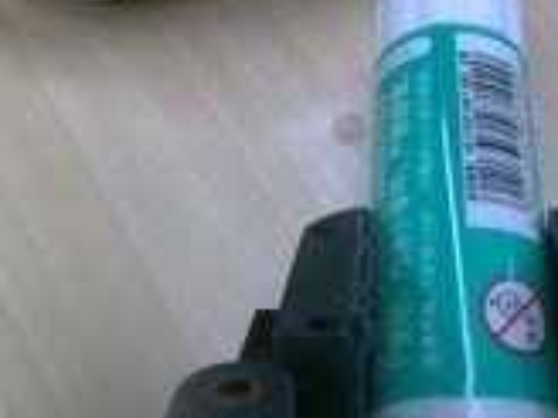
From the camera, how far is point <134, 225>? About 137 mm from the camera.
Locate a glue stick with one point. <457, 242>
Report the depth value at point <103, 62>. I'd say 159 mm.
